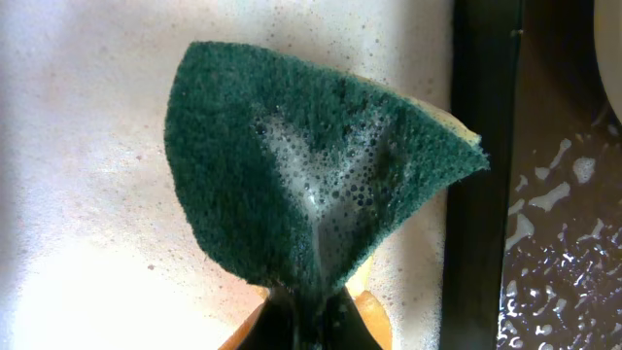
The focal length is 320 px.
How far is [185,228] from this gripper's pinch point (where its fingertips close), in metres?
0.054

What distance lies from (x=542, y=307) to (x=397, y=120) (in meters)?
0.133

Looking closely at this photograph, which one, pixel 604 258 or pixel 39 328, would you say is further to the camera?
pixel 604 258

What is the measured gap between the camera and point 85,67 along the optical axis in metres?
0.110

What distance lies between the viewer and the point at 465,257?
0.117m

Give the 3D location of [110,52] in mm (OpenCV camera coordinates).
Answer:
(-71, -44, 111)

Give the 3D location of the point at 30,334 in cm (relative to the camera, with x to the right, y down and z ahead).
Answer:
(-10.4, 5.9, 11.6)

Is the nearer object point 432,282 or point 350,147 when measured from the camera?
point 350,147

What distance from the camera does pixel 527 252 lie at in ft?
0.469

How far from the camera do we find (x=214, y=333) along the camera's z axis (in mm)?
123

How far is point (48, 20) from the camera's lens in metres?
0.109

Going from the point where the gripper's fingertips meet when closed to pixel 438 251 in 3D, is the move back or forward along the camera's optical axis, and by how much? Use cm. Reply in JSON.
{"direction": "forward", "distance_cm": 3.3}

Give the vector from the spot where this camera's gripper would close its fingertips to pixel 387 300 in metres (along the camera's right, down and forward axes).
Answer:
(0.032, 0.017, 0.033)

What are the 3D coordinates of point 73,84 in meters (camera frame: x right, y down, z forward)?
(-0.084, -0.033, 0.111)

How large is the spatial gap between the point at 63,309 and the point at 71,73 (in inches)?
3.43

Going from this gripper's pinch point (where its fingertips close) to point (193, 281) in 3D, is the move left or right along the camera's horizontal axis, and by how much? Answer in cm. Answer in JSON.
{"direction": "left", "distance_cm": 4.4}

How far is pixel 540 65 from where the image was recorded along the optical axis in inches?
5.32

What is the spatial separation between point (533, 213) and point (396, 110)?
0.345 feet

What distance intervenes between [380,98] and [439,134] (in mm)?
17

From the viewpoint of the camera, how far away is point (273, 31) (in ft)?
0.376

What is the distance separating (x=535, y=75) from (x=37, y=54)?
0.195m

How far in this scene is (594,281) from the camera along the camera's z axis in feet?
0.482

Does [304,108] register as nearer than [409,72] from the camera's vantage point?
Yes

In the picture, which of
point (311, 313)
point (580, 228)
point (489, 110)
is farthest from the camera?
point (580, 228)

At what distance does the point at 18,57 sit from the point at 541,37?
0.202 m

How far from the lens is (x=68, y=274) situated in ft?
0.381

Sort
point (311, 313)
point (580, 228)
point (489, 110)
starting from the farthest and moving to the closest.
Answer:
point (580, 228), point (489, 110), point (311, 313)
